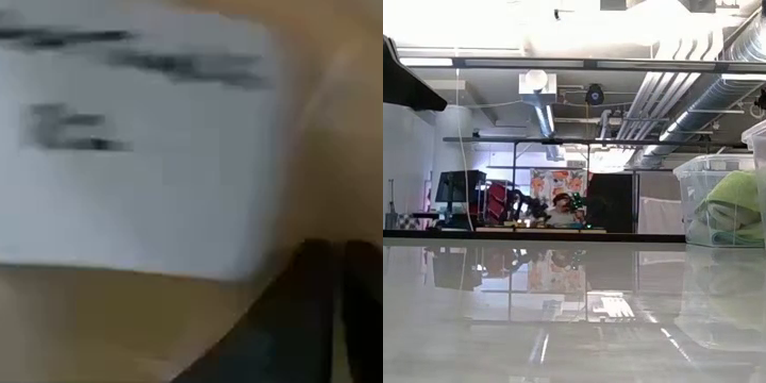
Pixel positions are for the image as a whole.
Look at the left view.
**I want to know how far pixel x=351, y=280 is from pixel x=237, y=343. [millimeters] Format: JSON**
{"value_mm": 30}

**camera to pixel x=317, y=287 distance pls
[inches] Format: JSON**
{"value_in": 3.3}

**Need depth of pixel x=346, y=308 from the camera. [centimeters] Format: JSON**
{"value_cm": 9.5}

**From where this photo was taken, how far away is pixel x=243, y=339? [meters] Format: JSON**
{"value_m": 0.068}

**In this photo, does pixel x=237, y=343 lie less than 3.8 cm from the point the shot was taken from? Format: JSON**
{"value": false}

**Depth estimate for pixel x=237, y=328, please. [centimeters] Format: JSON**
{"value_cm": 7.1}

